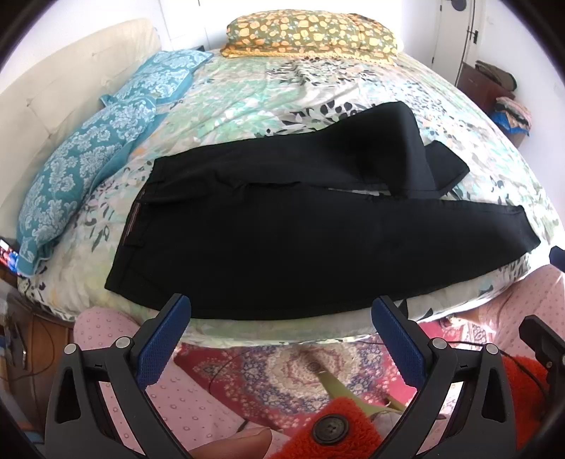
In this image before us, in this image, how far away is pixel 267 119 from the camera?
0.54 meters

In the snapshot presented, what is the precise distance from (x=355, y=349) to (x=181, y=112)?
98.7 centimetres

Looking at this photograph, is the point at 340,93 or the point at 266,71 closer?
the point at 340,93

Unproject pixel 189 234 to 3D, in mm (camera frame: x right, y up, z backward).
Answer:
(-148, -2, -336)

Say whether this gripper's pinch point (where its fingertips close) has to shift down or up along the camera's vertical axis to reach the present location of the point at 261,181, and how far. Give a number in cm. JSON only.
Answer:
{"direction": "up", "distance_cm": 12.5}

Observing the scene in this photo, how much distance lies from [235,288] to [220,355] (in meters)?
0.49

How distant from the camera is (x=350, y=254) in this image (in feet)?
0.99

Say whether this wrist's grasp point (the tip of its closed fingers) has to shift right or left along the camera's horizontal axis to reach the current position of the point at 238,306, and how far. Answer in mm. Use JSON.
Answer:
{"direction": "left", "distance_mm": 55}

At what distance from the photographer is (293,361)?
0.61 metres

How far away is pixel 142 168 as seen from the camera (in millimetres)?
482

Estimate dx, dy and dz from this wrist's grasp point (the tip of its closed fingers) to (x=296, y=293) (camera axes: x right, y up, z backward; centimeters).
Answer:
(2.2, -4.5, -14.9)

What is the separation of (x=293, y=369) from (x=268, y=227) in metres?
0.51

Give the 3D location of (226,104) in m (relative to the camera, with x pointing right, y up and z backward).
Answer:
(-0.171, 0.419, -0.604)

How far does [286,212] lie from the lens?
0.34 metres

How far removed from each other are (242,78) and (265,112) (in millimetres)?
376

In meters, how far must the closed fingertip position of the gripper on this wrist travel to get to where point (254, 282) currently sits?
0.17

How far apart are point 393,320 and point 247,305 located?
22.3 centimetres

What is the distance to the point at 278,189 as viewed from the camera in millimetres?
370

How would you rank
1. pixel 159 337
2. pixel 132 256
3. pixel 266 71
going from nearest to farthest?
1. pixel 159 337
2. pixel 132 256
3. pixel 266 71

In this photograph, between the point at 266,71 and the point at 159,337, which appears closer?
the point at 159,337

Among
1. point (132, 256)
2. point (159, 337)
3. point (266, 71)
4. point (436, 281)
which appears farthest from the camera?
point (266, 71)

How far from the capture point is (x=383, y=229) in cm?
31.6

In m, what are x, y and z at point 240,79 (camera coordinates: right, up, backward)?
(-0.163, 0.634, -0.729)

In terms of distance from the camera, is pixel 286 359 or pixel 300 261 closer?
pixel 300 261

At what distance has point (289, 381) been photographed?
1.876ft

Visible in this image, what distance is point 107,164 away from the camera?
18.38 inches

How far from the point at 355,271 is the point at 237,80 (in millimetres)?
864
